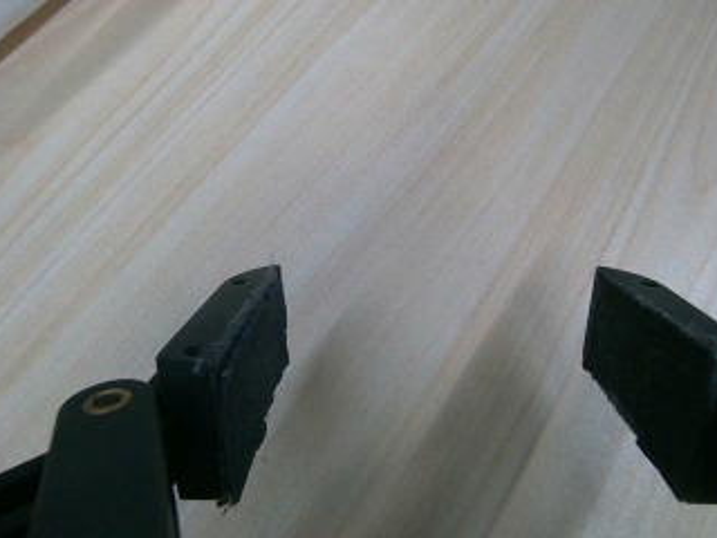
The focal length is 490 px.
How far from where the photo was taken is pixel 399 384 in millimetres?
121

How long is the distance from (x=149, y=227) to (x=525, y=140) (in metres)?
0.111

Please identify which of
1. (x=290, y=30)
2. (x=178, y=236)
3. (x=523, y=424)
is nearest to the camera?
(x=523, y=424)

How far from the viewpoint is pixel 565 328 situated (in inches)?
4.85

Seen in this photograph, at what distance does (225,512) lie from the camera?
113 mm

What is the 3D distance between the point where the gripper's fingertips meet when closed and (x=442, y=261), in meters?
0.022

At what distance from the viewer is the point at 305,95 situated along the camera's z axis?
0.152 metres

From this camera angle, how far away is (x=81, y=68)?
0.523 feet

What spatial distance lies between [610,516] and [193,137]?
0.150 m

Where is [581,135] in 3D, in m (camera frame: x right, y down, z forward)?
(0.068, -0.041, 0.143)

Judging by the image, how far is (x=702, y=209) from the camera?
0.133 metres

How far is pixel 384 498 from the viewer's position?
11.2cm

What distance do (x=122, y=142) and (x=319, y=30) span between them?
2.80 inches

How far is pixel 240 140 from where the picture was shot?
0.148 metres

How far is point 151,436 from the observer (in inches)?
2.31

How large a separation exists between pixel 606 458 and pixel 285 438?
0.077 meters

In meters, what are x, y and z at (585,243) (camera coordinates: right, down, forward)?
(0.063, -0.007, 0.131)

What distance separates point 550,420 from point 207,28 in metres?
0.158

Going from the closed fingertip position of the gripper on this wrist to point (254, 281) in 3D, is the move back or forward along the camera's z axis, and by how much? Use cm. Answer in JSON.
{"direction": "back", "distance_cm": 2.4}

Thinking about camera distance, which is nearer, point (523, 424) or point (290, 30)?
point (523, 424)

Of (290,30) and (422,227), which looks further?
(290,30)

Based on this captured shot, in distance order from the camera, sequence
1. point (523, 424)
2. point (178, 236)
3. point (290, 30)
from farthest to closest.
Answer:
1. point (290, 30)
2. point (178, 236)
3. point (523, 424)

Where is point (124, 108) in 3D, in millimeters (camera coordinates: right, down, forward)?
(-71, -49, 153)

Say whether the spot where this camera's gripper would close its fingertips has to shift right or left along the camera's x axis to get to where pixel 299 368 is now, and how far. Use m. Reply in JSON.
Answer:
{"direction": "left", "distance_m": 0.033}

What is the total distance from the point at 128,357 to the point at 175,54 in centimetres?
9.7

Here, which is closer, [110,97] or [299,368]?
[299,368]

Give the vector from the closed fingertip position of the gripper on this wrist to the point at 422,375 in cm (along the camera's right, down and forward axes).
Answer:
(-0.2, 1.9, 0.9)
